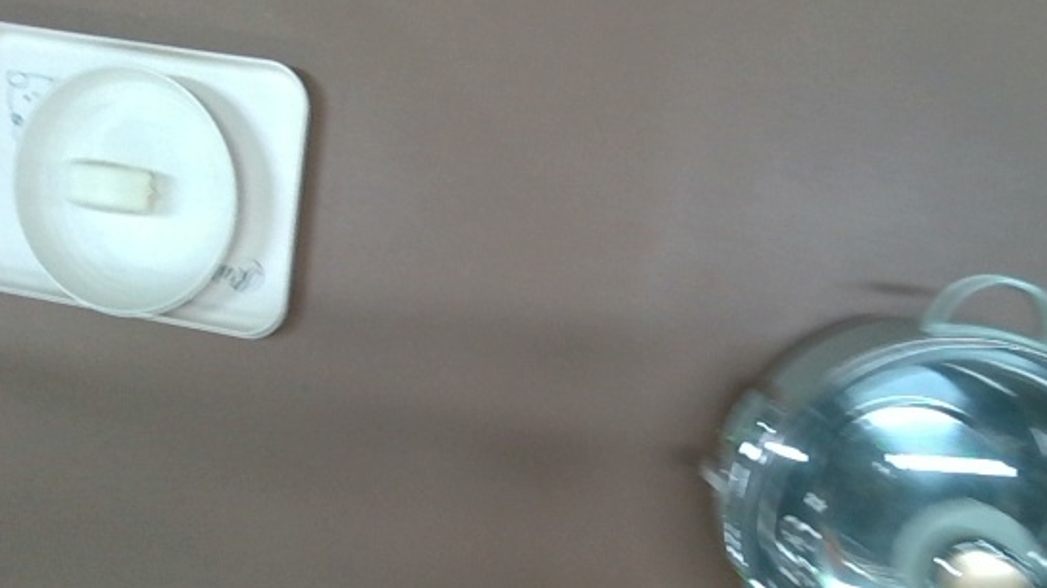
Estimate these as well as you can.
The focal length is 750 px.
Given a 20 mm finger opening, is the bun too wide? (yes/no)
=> Yes
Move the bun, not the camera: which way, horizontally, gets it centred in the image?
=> Right
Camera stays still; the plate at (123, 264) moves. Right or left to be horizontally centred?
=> Right
